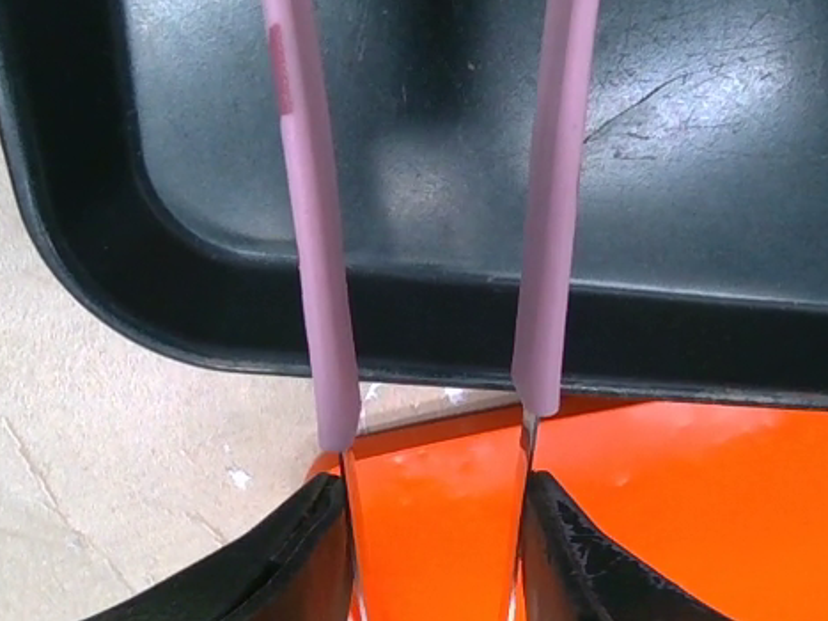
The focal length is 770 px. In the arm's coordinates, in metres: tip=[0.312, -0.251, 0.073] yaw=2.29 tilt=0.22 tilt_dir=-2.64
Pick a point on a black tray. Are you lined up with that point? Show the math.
Black tray: pixel (779, 192)
Where the gripper would land: (436, 383)
Error right in the picture ≈ 0.081 m
Error up in the picture ≈ 0.036 m
Picture right, in the arm's axes = (cos(yaw), sin(yaw)) = (cos(2.29), sin(2.29)) = (-0.659, 0.752)
Picture up, in the arm's axes = (-sin(yaw), cos(yaw)) = (-0.752, -0.659)
Move = error right * picture right + error up * picture up = 0.081 * (-0.659, 0.752) + 0.036 * (-0.752, -0.659) = (-0.080, 0.037) m
New position = tip + move = (0.312, -0.251) + (-0.080, 0.037) = (0.232, -0.214) m
Length of the move = sqrt((-0.080)^2 + 0.037^2) = 0.088 m
Lined up (within 0.02 m)? 0.088 >= 0.02, so no
